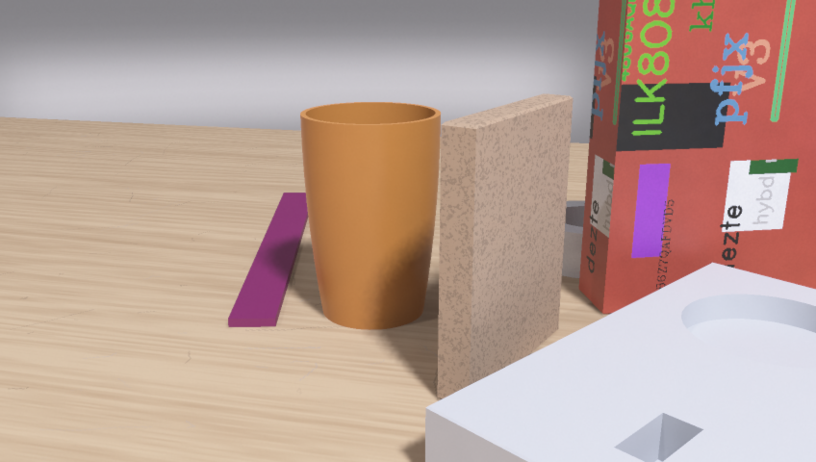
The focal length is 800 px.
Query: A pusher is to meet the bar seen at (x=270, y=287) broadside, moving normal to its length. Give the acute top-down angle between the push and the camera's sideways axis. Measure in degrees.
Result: about 2°
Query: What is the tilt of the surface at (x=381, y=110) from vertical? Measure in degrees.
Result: about 1°
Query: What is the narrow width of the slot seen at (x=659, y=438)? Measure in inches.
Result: about 0.4 inches
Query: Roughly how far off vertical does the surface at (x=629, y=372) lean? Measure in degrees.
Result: about 90°
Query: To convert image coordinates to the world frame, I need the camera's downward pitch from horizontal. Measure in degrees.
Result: about 18°
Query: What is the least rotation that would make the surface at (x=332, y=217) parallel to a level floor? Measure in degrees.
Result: about 86°
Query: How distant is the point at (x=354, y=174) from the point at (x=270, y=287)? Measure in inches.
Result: about 2.9 inches
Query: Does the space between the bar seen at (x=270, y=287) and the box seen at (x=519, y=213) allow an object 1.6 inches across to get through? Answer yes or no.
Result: yes
